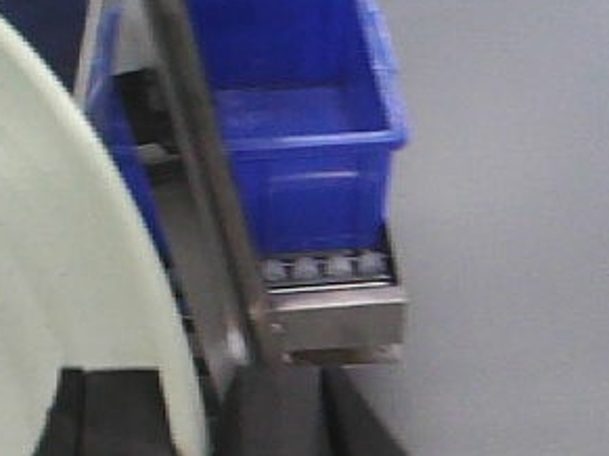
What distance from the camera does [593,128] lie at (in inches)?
60.93

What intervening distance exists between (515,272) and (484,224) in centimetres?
9.2

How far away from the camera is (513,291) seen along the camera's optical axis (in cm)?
135.2

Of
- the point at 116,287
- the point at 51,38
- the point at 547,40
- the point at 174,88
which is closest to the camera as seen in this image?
the point at 116,287

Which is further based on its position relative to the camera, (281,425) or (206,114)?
(206,114)

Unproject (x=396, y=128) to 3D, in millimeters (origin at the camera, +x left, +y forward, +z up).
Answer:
(-91, 1035, 99)

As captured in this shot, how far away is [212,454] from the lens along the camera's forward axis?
4.05 inches

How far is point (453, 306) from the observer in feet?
4.400

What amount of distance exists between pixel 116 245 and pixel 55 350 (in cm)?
2.6

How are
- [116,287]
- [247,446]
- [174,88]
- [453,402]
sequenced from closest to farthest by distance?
[247,446] < [116,287] < [174,88] < [453,402]

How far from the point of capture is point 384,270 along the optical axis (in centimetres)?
111.3

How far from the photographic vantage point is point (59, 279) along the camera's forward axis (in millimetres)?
137

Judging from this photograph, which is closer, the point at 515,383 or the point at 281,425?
the point at 281,425

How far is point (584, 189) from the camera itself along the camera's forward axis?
146.6 cm

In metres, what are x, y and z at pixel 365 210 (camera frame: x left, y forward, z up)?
(-0.063, 1.098, 0.019)

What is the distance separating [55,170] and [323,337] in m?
0.970

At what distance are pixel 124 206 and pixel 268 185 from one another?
932mm

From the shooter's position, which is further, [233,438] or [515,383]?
[515,383]

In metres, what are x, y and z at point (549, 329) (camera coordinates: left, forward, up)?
(-0.293, 1.306, -0.121)

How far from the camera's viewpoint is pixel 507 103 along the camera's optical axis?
1.607 m

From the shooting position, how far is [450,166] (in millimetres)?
1521
